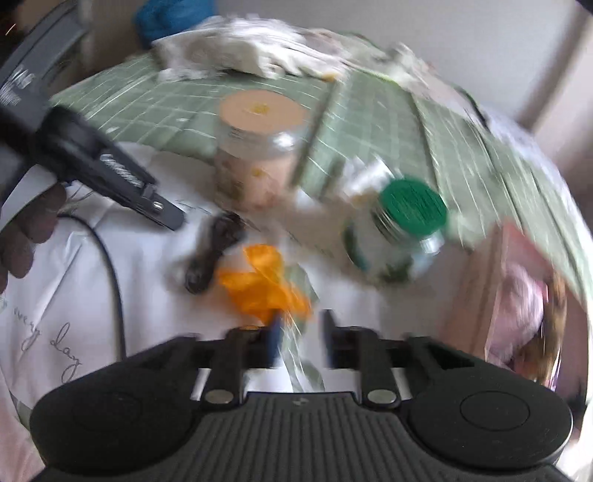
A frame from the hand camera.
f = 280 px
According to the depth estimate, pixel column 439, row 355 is 74 mm from the camera.
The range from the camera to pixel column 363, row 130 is 403 mm.
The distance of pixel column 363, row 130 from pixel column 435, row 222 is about 263 mm.
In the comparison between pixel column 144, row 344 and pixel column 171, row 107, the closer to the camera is pixel column 144, row 344.
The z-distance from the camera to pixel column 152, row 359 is 68 mm.
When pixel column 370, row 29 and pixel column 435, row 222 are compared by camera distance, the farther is pixel column 370, row 29.
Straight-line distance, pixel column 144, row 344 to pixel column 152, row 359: 128 mm.
